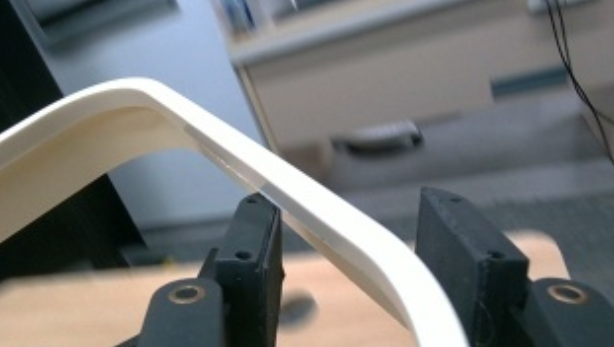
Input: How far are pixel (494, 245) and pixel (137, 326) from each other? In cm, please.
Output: 50
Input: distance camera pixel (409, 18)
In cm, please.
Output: 131
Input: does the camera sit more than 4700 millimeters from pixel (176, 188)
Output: no
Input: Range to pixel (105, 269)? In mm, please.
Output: 1701
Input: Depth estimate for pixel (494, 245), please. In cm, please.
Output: 8
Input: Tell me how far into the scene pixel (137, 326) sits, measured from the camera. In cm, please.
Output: 49
